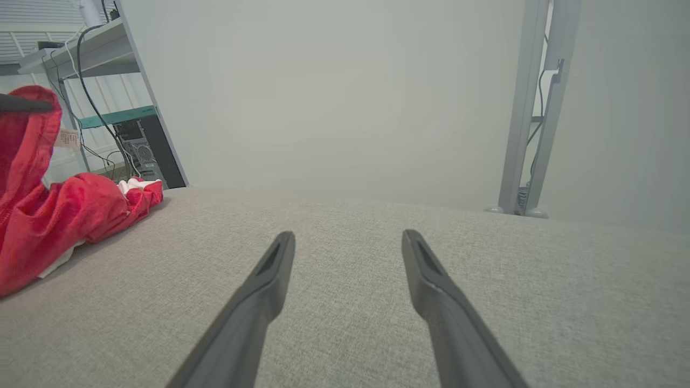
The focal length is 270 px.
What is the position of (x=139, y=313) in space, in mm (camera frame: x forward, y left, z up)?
(179, 141, -84)

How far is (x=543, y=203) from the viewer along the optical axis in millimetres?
472

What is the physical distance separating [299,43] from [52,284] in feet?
1.70

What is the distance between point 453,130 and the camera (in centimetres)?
48.1

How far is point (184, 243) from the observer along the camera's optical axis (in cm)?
26.5

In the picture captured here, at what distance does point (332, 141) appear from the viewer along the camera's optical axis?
23.33 inches

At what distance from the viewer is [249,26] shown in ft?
1.80

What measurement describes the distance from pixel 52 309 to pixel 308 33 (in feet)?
1.76

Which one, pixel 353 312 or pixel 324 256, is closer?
pixel 353 312

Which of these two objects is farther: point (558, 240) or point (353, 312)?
point (558, 240)

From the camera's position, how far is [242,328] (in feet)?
0.21

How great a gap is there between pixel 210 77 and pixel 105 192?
18.08 inches

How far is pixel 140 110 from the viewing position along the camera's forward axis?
43.07 inches

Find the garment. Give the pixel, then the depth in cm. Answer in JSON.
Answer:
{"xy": [53, 216], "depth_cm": 24.4}

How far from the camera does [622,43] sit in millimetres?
335

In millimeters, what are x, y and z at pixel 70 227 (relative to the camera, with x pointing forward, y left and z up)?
(253, 273, -35)

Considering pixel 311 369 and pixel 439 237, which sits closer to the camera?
pixel 311 369

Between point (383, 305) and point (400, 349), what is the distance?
30 millimetres
